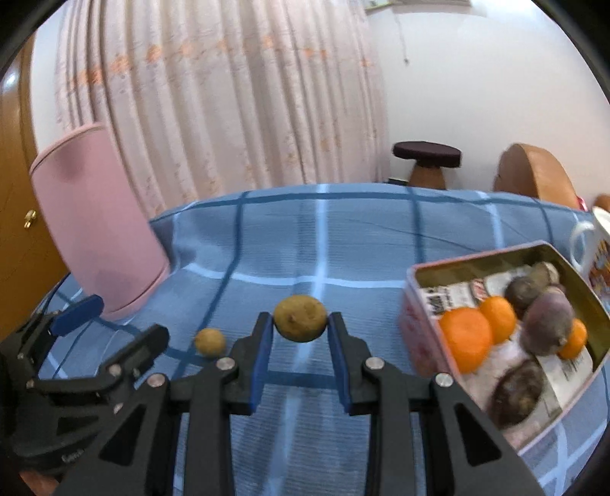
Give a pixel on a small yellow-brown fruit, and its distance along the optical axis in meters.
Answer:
(300, 319), 0.115 meters

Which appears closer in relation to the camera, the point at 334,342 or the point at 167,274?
the point at 334,342

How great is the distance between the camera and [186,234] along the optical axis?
29.8cm

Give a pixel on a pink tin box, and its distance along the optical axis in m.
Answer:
(414,324), 0.143 m

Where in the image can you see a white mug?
(595, 248)

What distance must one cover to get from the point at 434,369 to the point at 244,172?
119.3 cm

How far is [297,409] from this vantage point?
0.130 meters

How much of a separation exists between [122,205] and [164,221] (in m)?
0.100

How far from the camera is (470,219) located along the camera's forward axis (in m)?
0.208

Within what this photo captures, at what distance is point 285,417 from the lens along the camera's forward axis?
12.6 centimetres

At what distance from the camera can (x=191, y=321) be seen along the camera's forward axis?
0.211m

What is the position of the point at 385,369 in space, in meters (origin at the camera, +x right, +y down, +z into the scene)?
(0.031, 0.038, 0.072)

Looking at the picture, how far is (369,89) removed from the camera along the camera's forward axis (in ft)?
5.376

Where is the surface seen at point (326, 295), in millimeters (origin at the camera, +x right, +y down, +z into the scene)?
(26, 31, 210)

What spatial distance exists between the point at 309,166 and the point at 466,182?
67.70 inches

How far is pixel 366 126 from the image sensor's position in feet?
5.854

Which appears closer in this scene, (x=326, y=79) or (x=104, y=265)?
(x=104, y=265)

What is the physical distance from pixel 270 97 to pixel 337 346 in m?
1.325

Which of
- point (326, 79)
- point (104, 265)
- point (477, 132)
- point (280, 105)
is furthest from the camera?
point (477, 132)

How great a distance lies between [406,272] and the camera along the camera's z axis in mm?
218
